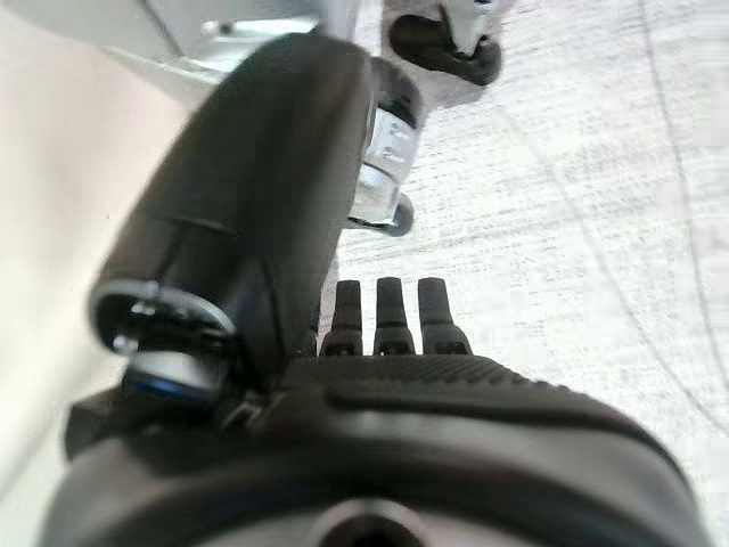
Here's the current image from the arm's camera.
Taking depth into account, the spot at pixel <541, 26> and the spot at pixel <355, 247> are 52.0cm apart.
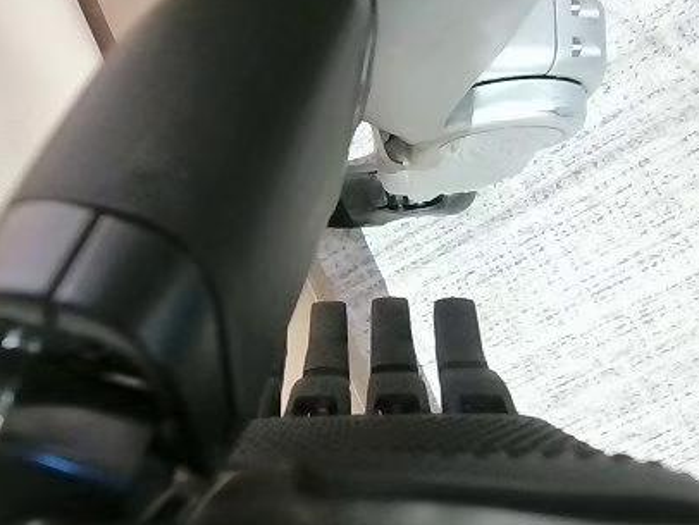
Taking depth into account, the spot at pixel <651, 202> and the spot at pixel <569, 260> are 11.4cm apart.
